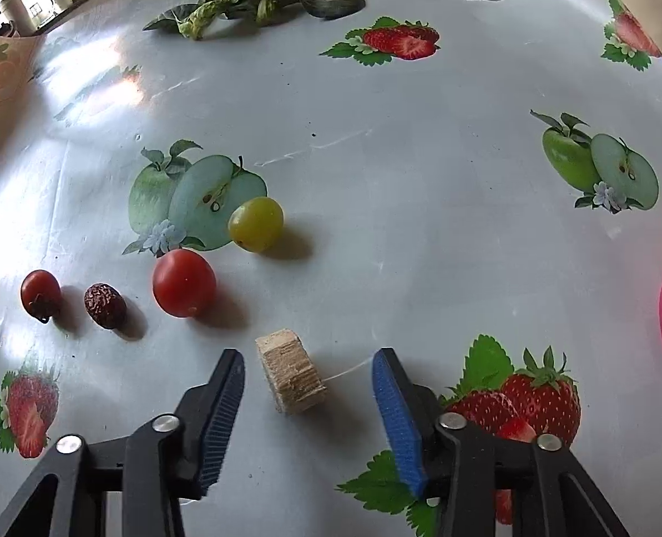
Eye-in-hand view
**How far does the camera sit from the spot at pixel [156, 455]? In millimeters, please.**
Approximately 61 millimeters

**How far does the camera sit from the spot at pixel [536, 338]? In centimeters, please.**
Approximately 12 centimeters

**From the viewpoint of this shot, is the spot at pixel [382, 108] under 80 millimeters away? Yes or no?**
No

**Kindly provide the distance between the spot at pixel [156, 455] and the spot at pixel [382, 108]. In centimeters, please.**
Approximately 20 centimeters

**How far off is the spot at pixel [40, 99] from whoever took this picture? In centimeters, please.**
Approximately 24 centimeters

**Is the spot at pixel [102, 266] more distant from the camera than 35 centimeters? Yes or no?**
No

